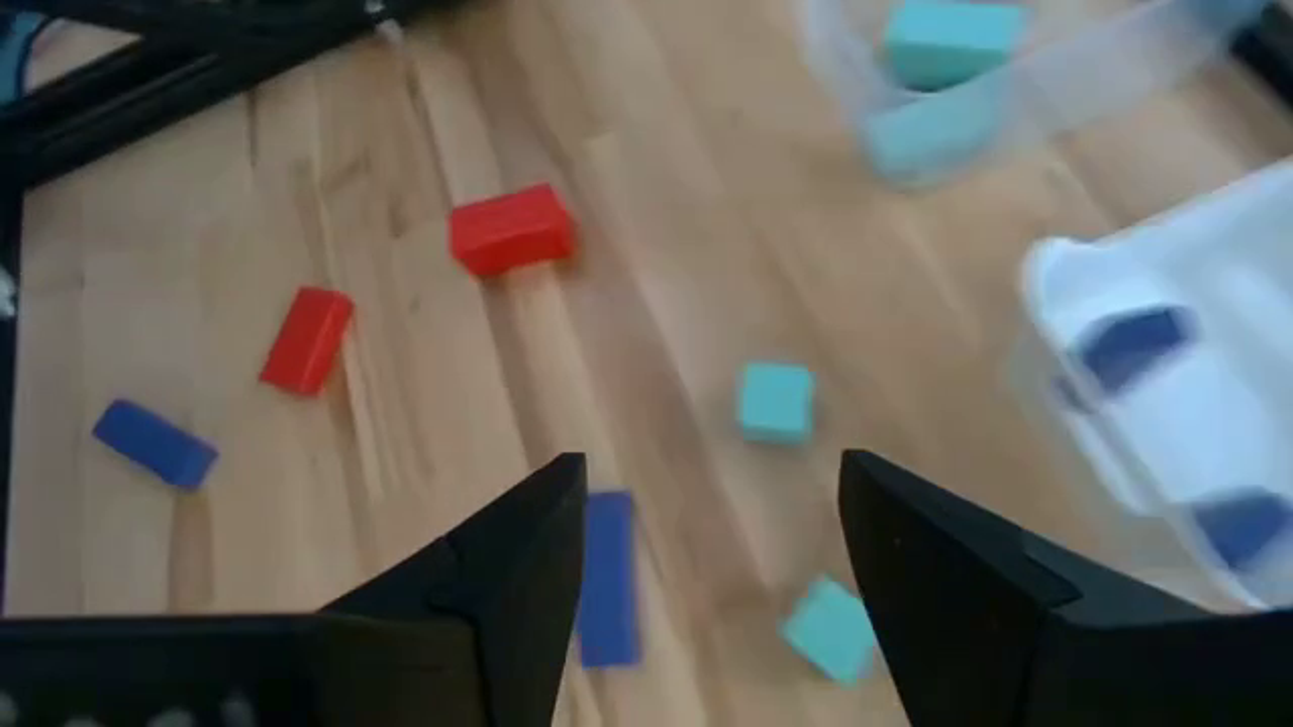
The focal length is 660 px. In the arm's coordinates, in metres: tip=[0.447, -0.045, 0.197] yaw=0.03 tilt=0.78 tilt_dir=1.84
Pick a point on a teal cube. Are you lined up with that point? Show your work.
Teal cube: pixel (774, 406)
Spot straight below the gripper: (787, 578)
Offset right in the picture ≈ 0.001 m
Offset up in the picture ≈ 0.069 m
Picture right, in the arm's axes = (cos(yaw), sin(yaw)) = (cos(0.03), sin(0.03)) = (1.000, 0.030)
Picture up, in the arm's axes = (-sin(yaw), cos(yaw)) = (-0.030, 1.000)
Move = offset right × picture right + offset up × picture up = 0.001 × (1.000, 0.030) + 0.069 × (-0.030, 1.000) = (-0.001, 0.069) m
Target = tip + move = (0.447, -0.045) + (-0.001, 0.069) = (0.446, 0.024) m
Distance to move = √((-0.001)² + 0.069²) = 0.069 m
Lined up (within 0.02 m)? 0.069 ≥ 0.02, so no
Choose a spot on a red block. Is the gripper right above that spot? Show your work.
Red block: pixel (514, 229)
Spot straight below the gripper: (787, 578)
Offset right in the picture ≈ -0.128 m
Offset up in the picture ≈ 0.176 m
Picture right, in the arm's axes = (cos(yaw), sin(yaw)) = (cos(0.03), sin(0.03)) = (1.000, 0.030)
Picture up, in the arm's axes = (-sin(yaw), cos(yaw)) = (-0.030, 1.000)
Move = offset right × picture right + offset up × picture up = -0.128 × (1.000, 0.030) + 0.176 × (-0.030, 1.000) = (-0.133, 0.172) m
Target = tip + move = (0.447, -0.045) + (-0.133, 0.172) = (0.314, 0.127) m
Distance to move = √((-0.133)² + 0.172²) = 0.217 m
Lined up (within 0.02 m)? 0.217 ≥ 0.02, so no
